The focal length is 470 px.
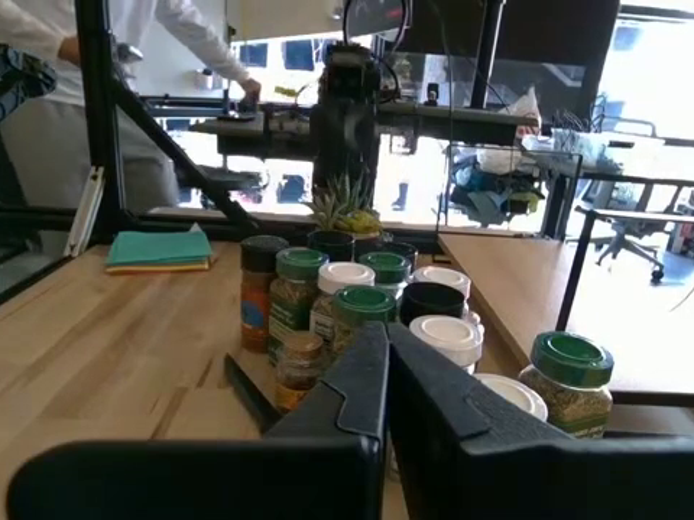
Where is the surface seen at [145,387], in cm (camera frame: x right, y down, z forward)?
(-16.4, 10.4, 37.7)

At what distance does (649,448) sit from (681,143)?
3.95 meters

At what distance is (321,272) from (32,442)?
0.756ft

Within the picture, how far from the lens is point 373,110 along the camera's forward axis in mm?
566

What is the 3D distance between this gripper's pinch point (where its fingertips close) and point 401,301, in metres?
0.23

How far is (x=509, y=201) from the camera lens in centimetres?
292.9

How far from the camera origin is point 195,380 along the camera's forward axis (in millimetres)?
389

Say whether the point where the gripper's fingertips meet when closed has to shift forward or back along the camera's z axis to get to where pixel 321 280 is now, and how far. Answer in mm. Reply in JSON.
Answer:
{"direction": "forward", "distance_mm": 242}

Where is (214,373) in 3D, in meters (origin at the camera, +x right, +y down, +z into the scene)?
(-0.115, 0.099, 0.405)

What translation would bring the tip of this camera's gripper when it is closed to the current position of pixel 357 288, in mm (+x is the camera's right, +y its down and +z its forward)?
(-2, 1, 223)

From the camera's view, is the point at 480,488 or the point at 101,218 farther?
the point at 101,218

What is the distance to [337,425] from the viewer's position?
0.06 meters

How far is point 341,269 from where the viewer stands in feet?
1.19

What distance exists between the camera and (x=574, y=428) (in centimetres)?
27.4

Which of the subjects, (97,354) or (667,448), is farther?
(97,354)

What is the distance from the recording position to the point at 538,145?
9.077 feet

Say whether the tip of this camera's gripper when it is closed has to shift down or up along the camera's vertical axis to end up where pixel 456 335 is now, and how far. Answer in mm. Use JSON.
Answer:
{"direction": "down", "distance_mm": 27}

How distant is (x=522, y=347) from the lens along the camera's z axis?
1.299 ft

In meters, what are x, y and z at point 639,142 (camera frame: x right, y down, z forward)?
(1.440, -0.580, 2.300)

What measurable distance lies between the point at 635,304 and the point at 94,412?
0.55m

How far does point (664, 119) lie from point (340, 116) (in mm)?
3471

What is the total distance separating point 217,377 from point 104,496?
0.39 meters

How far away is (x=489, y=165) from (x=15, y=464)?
115.47 inches

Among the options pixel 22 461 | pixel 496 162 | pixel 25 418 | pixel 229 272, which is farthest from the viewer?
pixel 496 162

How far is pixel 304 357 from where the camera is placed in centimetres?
34.3

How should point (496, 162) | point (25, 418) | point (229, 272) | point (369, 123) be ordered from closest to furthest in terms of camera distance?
point (25, 418) → point (369, 123) → point (229, 272) → point (496, 162)

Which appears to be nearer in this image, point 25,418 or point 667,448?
point 667,448
